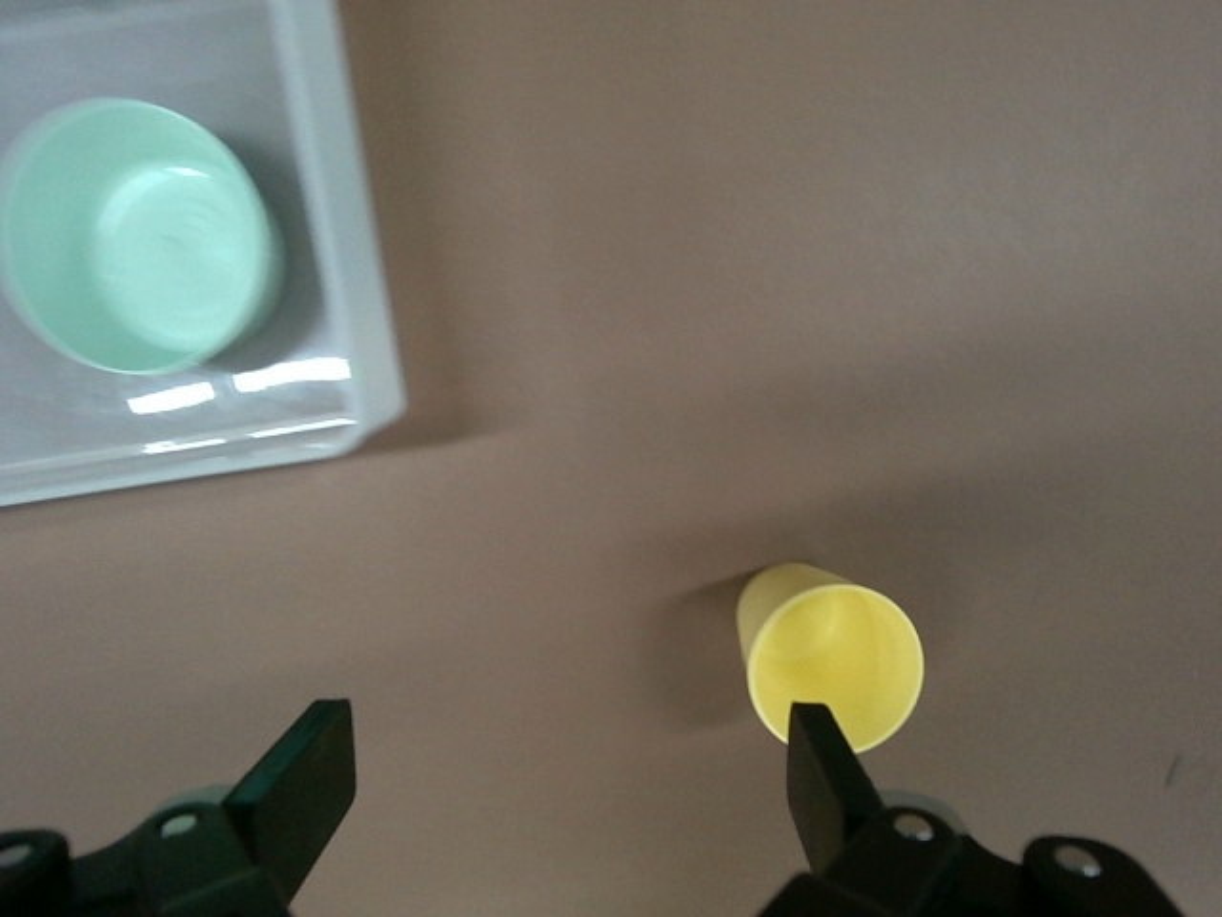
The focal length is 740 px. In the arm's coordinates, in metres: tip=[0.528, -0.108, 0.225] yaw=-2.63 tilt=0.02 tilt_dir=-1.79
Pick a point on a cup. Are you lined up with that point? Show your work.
Cup: at (825, 639)
Going straight down, the gripper lands at: (593, 552)
Gap right in the picture ≈ 0.121 m
Gap up in the picture ≈ -0.047 m
Picture right, in the arm's axes = (cos(yaw), sin(yaw)) = (cos(-2.63), sin(-2.63)) = (-0.872, -0.490)
Picture up, in the arm's axes = (-sin(yaw), cos(yaw)) = (0.490, -0.872)
Move = gap right × picture right + gap up × picture up = 0.121 × (-0.872, -0.490) + (-0.047) × (0.490, -0.872) = (-0.129, -0.018) m
New position = tip + move = (0.528, -0.108) + (-0.129, -0.018) = (0.399, -0.126) m
Length of the move = √((-0.129)² + (-0.018)²) = 0.130 m
Lined up (within 0.02 m)? 0.130 ≥ 0.02, so no
